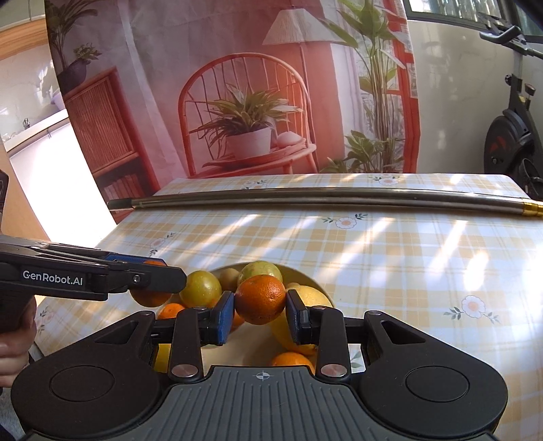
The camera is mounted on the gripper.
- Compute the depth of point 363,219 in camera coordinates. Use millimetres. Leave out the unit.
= 356
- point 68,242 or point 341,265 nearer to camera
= point 341,265
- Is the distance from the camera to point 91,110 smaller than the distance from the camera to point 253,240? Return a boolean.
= false
